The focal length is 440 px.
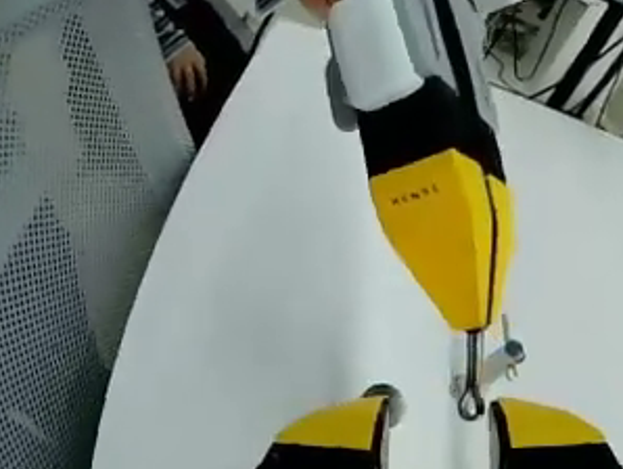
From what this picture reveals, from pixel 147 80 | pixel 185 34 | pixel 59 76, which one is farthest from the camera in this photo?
pixel 185 34

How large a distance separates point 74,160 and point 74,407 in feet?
0.464

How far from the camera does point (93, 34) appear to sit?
0.223 metres

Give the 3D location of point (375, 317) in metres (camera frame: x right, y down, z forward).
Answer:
(0.039, 0.052, 0.272)

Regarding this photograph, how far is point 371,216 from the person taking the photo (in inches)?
12.64

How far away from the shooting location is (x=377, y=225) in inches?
12.48

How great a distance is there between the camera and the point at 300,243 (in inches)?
11.63

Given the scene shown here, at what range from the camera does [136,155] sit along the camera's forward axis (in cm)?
28.0

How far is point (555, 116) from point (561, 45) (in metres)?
1.662

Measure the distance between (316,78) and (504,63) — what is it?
209.8 centimetres

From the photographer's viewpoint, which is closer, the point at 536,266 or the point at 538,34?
the point at 536,266

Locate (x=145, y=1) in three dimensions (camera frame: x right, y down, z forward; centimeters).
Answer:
(-12.1, -15.1, 25.7)

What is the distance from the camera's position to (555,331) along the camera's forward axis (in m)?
0.285

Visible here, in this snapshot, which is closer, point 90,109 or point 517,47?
point 90,109

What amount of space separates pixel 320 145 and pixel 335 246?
0.321ft

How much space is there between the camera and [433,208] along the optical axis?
103mm

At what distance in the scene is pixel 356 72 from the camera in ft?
0.356
